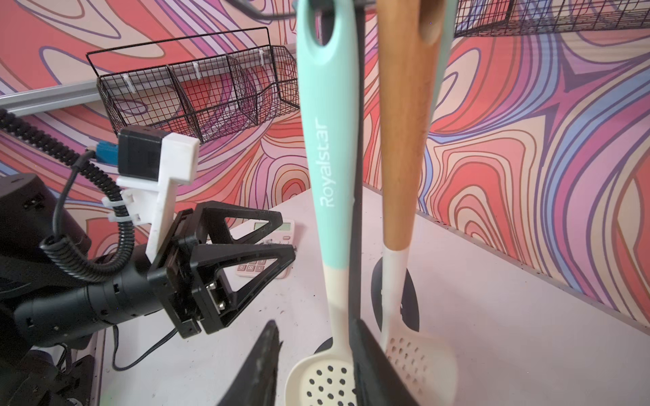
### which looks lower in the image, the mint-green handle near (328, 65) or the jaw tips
In the image, the jaw tips appear lower than the mint-green handle near (328, 65).

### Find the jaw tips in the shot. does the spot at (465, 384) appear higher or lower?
In the shot, the spot at (465, 384) appears lower than the jaw tips.

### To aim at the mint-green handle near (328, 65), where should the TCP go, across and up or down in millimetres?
Lining up the fingers on the mint-green handle near (328, 65) means moving them 3 mm to the right and 91 mm up.

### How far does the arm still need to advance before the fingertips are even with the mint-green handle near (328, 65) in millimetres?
Along the gripper's pointing direction, the mint-green handle near (328, 65) lies ahead of the fingertips by 9 mm.

